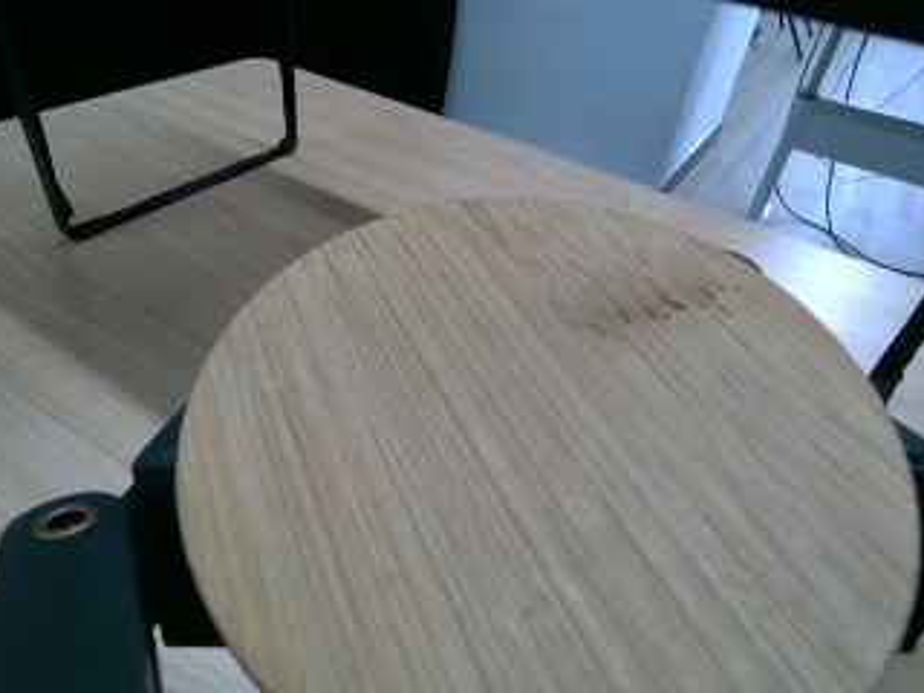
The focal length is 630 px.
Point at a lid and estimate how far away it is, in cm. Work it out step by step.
Location: (552, 434)
Endpoints: (180, 444), (899, 444)
Span in the image = 899 - 180 = 719 px
True span ≈ 8.0 cm
Distance from the camera = focal length × true span / span in the image = 630 × 8.0 / 719 = 7.0 cm
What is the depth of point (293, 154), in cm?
51.7
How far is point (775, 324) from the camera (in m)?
0.08
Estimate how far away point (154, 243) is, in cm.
39.8
